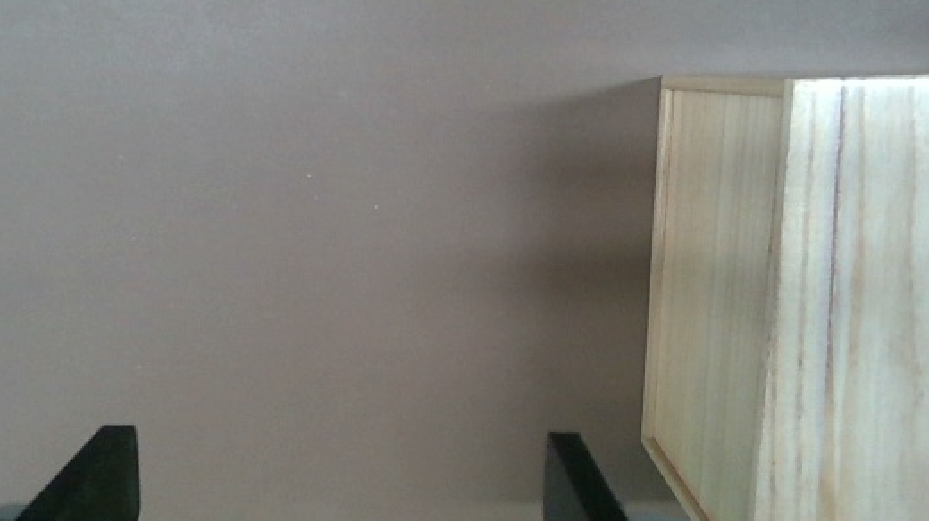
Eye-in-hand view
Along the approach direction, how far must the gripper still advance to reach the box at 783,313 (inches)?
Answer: 9.8
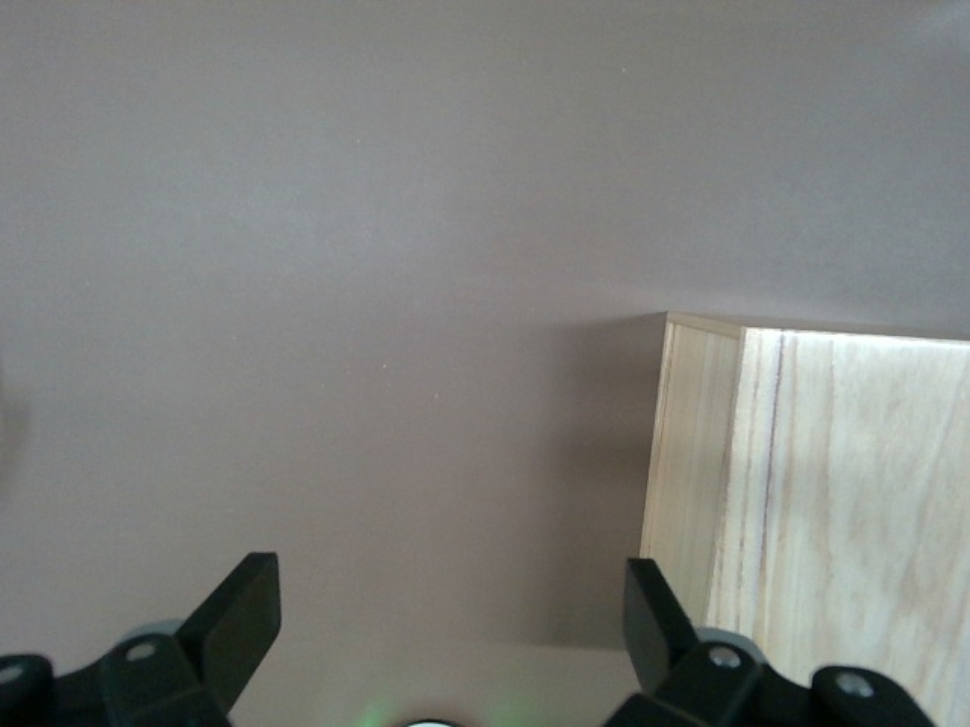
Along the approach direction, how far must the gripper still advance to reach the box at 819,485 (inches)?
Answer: 11.3
